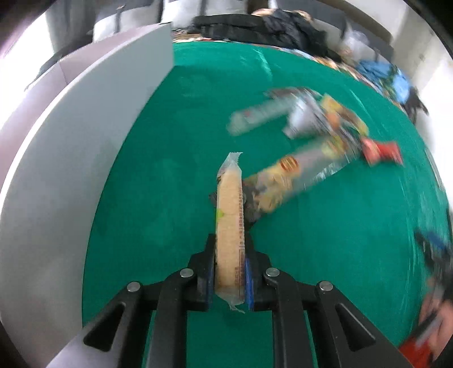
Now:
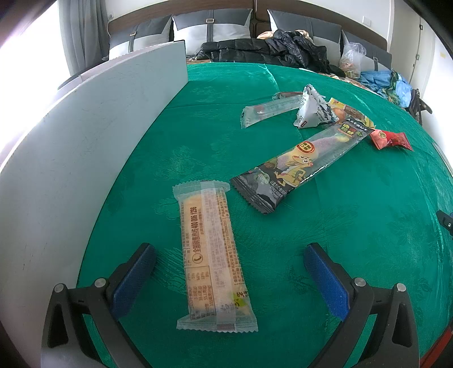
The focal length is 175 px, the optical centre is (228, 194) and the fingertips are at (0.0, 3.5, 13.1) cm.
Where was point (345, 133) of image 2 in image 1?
[334, 148]
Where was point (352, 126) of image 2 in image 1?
[344, 138]
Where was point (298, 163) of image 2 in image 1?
[277, 183]
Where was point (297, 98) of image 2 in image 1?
[290, 99]
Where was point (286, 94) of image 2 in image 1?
[279, 91]
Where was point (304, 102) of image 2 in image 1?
[298, 109]
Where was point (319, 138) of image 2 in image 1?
[306, 153]
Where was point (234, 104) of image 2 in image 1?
[223, 101]
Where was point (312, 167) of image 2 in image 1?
[291, 188]
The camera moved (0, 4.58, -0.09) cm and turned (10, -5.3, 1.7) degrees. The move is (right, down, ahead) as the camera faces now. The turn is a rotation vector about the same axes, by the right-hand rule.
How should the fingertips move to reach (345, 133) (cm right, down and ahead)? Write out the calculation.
In image 1: (334, 148)
Lens distortion: too large to triangulate
Depth by eye: about 16.2 cm
Right of the camera: about 13.8 cm
Down from the camera: about -7.2 cm
Offset = (right, down, depth) - fingertips = (13.8, -7.2, 16.2) - (0.0, 3.5, 13.1) = (13.8, -10.7, 3.1) cm
Between the fingers? no
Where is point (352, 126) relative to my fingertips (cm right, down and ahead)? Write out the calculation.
In image 1: (344, 138)
Lens distortion: too large to triangulate
Depth by eye: about 16.9 cm
Right of the camera: about 16.0 cm
Down from the camera: about -8.8 cm
Offset = (right, down, depth) - fingertips = (16.0, -8.8, 16.9) - (0.0, 3.5, 13.1) = (16.0, -12.3, 3.8) cm
Between the fingers? no
